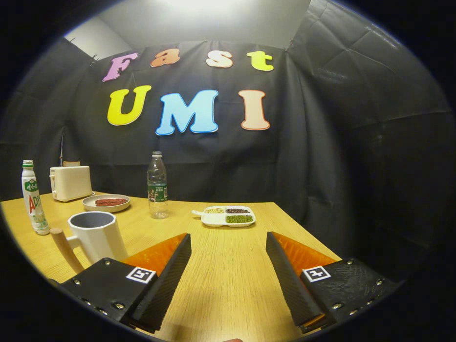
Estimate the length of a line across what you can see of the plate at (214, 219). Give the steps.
Real size ≈ 15.1 cm
Edges: (200, 216), (254, 216)
Size in pixels = 254 - 200 = 54 px
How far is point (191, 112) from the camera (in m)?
0.814
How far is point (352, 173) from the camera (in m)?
0.551
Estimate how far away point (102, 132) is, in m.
0.740
